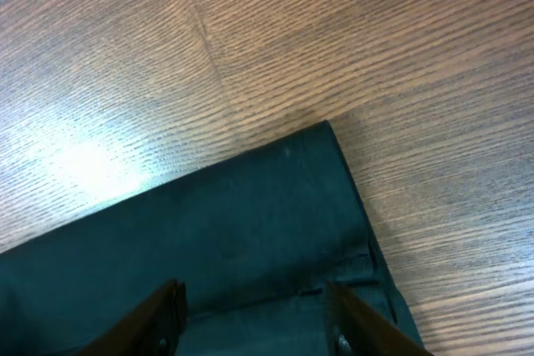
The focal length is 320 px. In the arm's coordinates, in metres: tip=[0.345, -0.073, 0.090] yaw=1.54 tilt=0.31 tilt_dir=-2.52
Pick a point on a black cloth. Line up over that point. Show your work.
Black cloth: pixel (251, 228)
Where the gripper would land: (286, 206)
Error right in the image ≈ -0.022 m
Error up in the image ≈ -0.016 m
Image right, in the arm's axes = (cos(yaw), sin(yaw)) = (cos(1.54), sin(1.54)) = (0.031, 1.000)
Image up, in the arm's axes = (-sin(yaw), cos(yaw)) = (-1.000, 0.031)
Move = error right × image right + error up × image up = -0.022 × (0.031, 1.000) + (-0.016) × (-1.000, 0.031) = (0.015, -0.022) m
Goal = tip + move = (0.345, -0.073) + (0.015, -0.022) = (0.360, -0.095) m
Distance to move = √(0.015² + (-0.022)²) = 0.027 m
Already lined up (within 0.02 m)? 0.027 ≥ 0.02, so no
